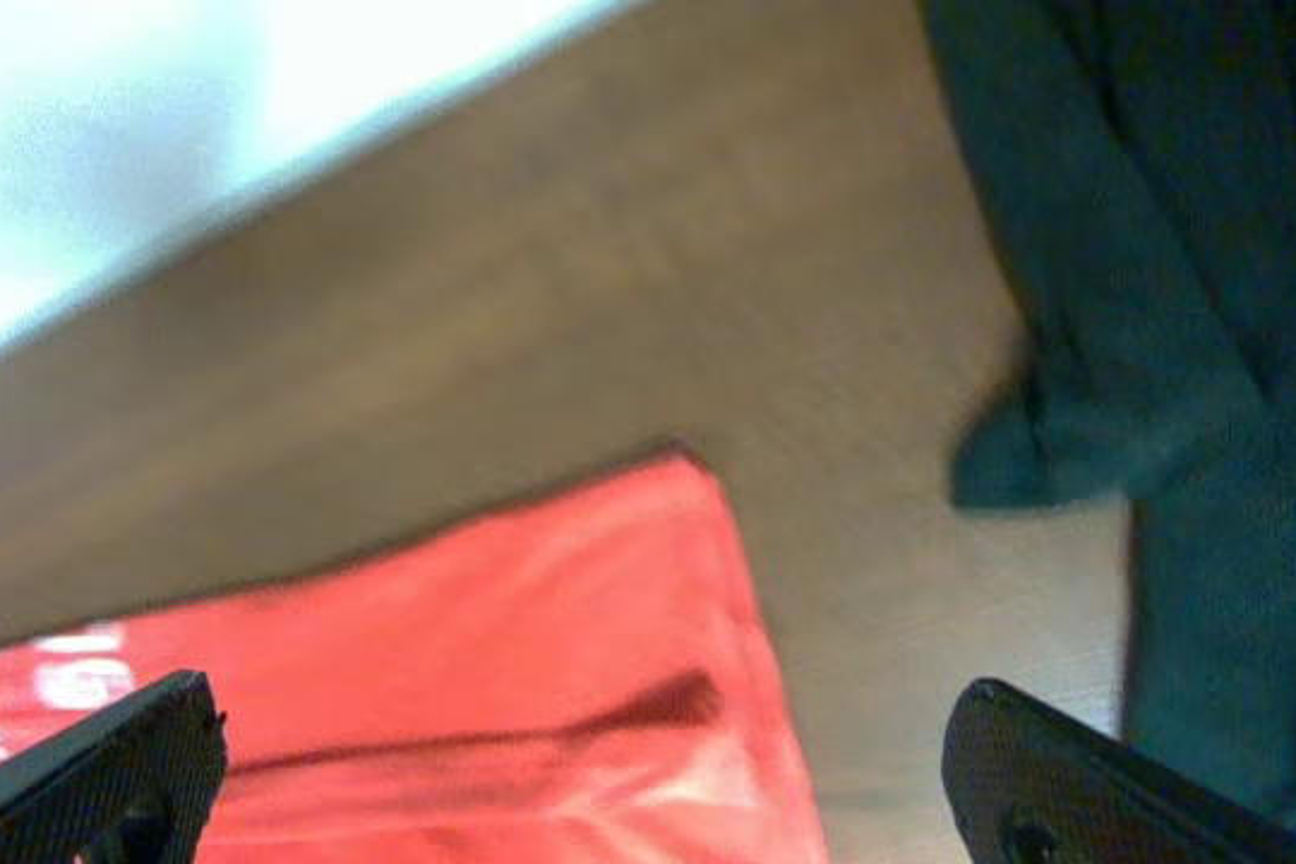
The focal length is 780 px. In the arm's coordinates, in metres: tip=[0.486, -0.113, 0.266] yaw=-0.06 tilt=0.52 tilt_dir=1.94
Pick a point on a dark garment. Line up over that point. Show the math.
Dark garment: pixel (1158, 111)
Spot straight below the gripper: (721, 526)
Error right in the picture: about 0.180 m
Error up in the picture: about 0.177 m
Picture right, in the arm's axes = (cos(yaw), sin(yaw)) = (cos(-0.06), sin(-0.06)) = (0.998, -0.060)
Picture up, in the arm's axes = (-sin(yaw), cos(yaw)) = (0.060, 0.998)
Move = error right * picture right + error up * picture up = 0.180 * (0.998, -0.060) + 0.177 * (0.060, 0.998) = (0.190, 0.166) m
Goal = tip + move = (0.486, -0.113) + (0.190, 0.166) = (0.676, 0.053) m
Length of the move = sqrt(0.190^2 + 0.166^2) = 0.252 m
Lined up already (within 0.02 m)? 0.252 >= 0.02, so no
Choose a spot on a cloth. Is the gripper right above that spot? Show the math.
Cloth: pixel (502, 694)
Spot straight below the gripper: (721, 526)
Error right in the picture: about -0.108 m
Error up in the picture: about -0.088 m
Picture right, in the arm's axes = (cos(yaw), sin(yaw)) = (cos(-0.06), sin(-0.06)) = (0.998, -0.060)
Picture up, in the arm's axes = (-sin(yaw), cos(yaw)) = (0.060, 0.998)
Move = error right * picture right + error up * picture up = -0.108 * (0.998, -0.060) + (-0.088) * (0.060, 0.998) = (-0.113, -0.081) m
Goal = tip + move = (0.486, -0.113) + (-0.113, -0.081) = (0.373, -0.194) m
Length of the move = sqrt((-0.113)^2 + (-0.081)^2) = 0.139 m
Lined up (within 0.02 m)? 0.139 >= 0.02, so no
